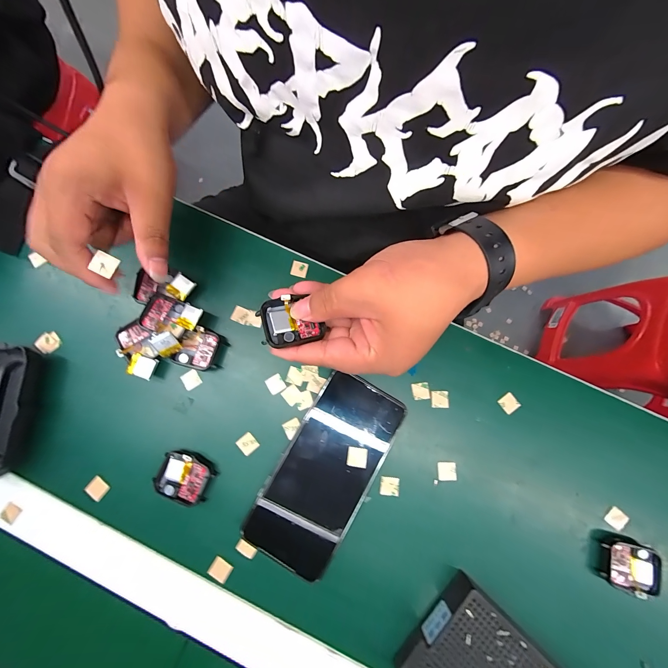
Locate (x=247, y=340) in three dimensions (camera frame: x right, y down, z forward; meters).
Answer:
(-0.086, 0.006, 0.287)

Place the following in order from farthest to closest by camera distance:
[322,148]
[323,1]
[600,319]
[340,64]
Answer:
[600,319] > [322,148] > [340,64] > [323,1]

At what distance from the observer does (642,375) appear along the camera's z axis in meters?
0.641

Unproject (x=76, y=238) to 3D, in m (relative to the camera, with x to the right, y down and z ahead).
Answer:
(-0.178, -0.066, 0.200)

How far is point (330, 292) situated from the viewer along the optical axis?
0.621 ft

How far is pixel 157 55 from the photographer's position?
0.785 ft

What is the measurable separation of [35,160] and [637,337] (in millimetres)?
1096

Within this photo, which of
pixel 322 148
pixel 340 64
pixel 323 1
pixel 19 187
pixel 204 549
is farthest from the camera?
pixel 19 187

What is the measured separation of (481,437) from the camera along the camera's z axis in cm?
27.2

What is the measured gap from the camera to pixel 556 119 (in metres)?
0.148

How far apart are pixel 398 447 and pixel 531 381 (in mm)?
143

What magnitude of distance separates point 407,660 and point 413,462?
14.5cm

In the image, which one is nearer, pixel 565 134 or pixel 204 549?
pixel 565 134

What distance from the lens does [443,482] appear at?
262 millimetres

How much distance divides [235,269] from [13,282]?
0.223 meters

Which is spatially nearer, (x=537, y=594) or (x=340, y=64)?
(x=340, y=64)

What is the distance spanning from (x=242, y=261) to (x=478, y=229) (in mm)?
223

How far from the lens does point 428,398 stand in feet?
0.901

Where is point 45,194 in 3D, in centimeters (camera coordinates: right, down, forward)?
(-19.4, -9.4, 19.5)

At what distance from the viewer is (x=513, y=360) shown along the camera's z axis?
27.9cm

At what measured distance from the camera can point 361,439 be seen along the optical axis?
0.838 ft

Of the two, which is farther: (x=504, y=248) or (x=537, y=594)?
(x=537, y=594)

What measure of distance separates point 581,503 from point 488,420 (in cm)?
11.0
